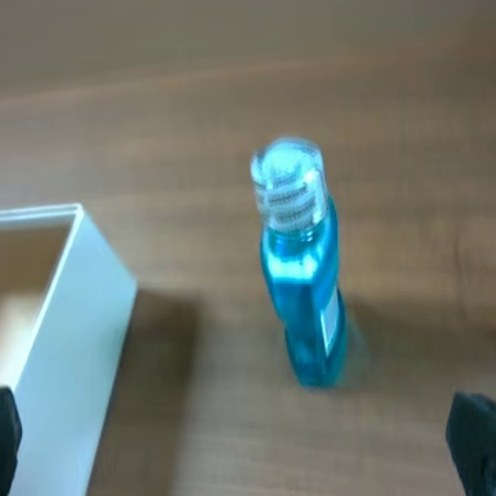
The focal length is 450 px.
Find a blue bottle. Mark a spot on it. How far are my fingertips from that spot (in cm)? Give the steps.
Where the fingertips would meet: pixel (244, 410), depth: about 9.5 cm
Blue bottle: pixel (296, 207), depth: about 19.3 cm
Forward = object depth - fingertip depth = 19.3 - 9.5 = 9.8 cm
Right of the fingertips: about 2.2 cm
Down from the fingertips: about -5.2 cm
Total distance = sqrt(forward^2 + right^2 + down^2) = sqrt(9.8^2 + 2.2^2 + (-5.2)^2) = 11.3 cm
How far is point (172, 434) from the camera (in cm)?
30.7
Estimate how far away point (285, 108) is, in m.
0.496
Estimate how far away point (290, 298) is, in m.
0.220
